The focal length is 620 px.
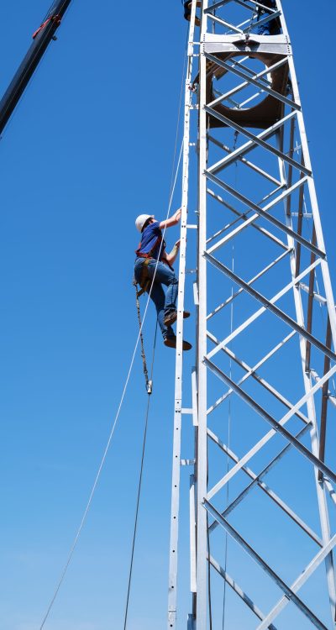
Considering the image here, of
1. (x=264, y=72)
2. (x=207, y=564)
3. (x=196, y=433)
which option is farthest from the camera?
(x=264, y=72)

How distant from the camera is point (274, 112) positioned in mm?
9117

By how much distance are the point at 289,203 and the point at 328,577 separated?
4726 millimetres

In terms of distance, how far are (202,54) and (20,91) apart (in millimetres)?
3541

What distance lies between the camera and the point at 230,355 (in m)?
6.99

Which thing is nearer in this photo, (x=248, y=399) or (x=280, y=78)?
(x=248, y=399)

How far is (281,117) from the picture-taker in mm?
9094

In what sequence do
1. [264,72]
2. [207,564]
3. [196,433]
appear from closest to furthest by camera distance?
[207,564], [196,433], [264,72]

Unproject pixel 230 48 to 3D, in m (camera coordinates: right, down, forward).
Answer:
(0.87, -3.72, 8.59)

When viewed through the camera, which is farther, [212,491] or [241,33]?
[241,33]

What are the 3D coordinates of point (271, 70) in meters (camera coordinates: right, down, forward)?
(1.40, -3.31, 8.33)

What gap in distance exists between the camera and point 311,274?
23.9ft

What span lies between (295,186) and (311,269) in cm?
119

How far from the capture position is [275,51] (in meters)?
8.55

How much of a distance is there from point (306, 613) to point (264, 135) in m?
5.66

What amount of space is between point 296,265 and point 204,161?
178cm

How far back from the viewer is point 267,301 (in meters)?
6.54

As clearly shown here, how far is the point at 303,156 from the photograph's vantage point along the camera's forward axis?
25.2 feet

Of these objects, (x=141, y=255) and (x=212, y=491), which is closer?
(x=212, y=491)

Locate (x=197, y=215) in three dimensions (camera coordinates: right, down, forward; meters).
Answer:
(0.38, -1.27, 7.88)

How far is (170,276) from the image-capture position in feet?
27.5

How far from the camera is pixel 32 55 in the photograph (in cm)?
1112

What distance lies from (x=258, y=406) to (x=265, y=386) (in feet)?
4.28
